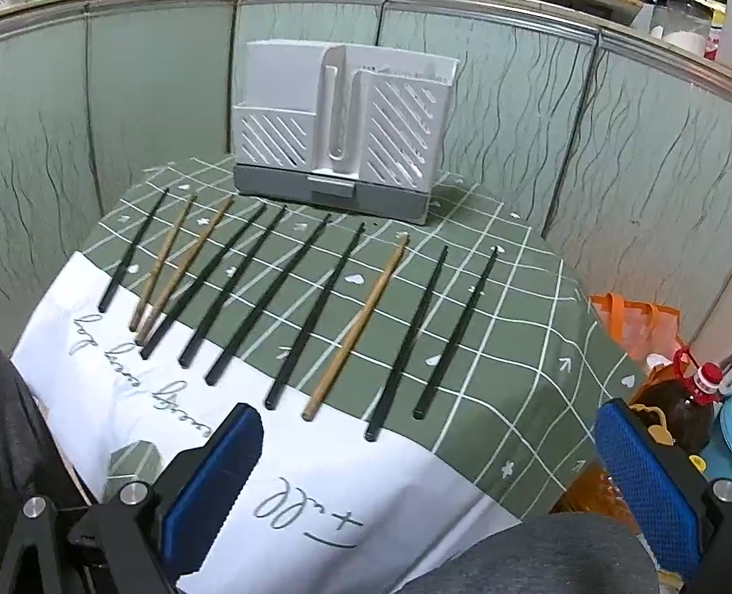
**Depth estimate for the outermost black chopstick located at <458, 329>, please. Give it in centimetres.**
Roughly 32.2 centimetres.

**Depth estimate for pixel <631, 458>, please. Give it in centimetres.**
Roughly 8.0 centimetres.

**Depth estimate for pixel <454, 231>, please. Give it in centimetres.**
Roughly 46.0 centimetres.

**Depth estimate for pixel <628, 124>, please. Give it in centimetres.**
Roughly 59.9 centimetres.

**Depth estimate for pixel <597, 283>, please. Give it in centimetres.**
Roughly 78.9 centimetres.

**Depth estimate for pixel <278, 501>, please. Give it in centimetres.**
Roughly 20.1 centimetres.

